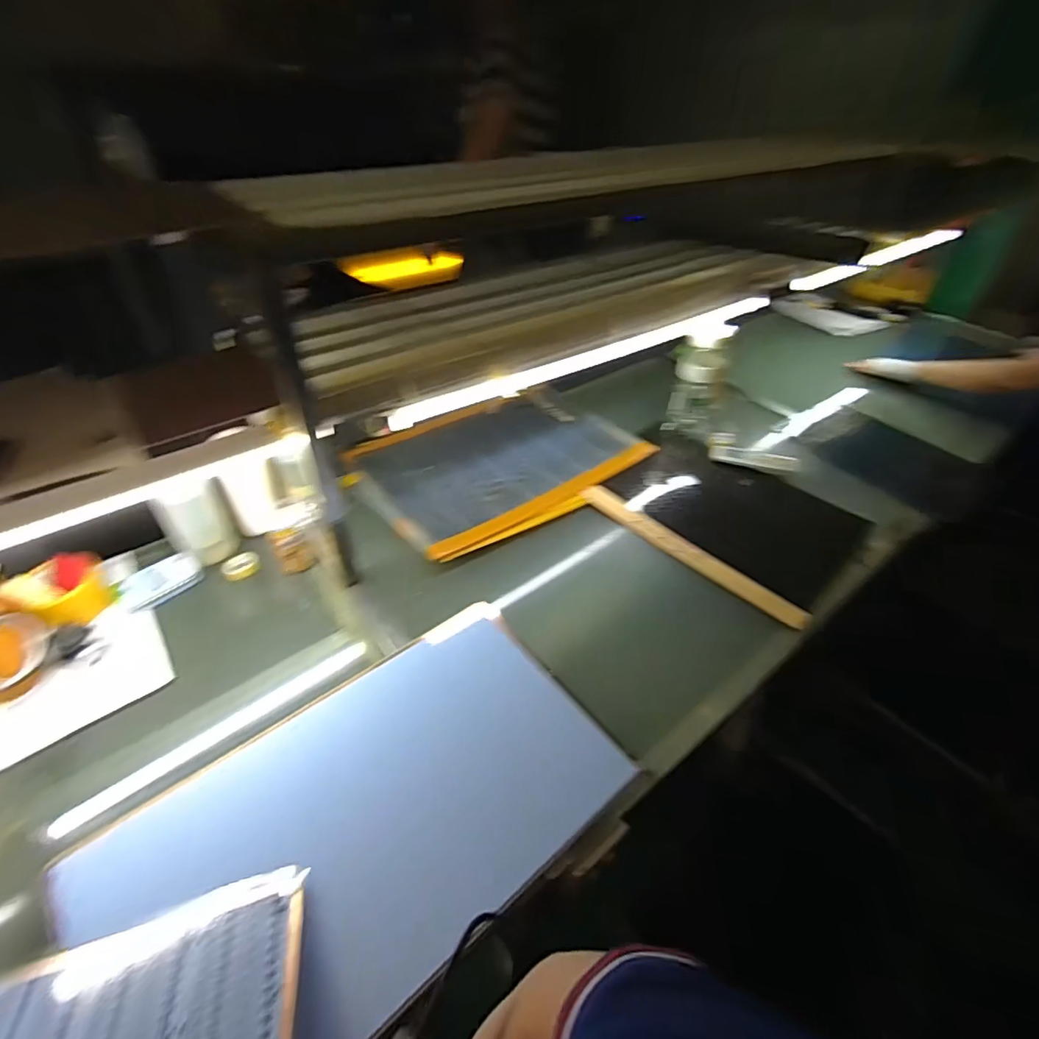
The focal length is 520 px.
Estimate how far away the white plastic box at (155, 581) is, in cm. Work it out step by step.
Edges: (121, 600), (200, 564)
Actual size ≈ 13.2 cm
Size in the image = √((200 − 121)² + (600 − 564)²) = 87 px
Depth = focal length × actual size / size in the image = 520 × 13.2 / 87 = 78.9 cm
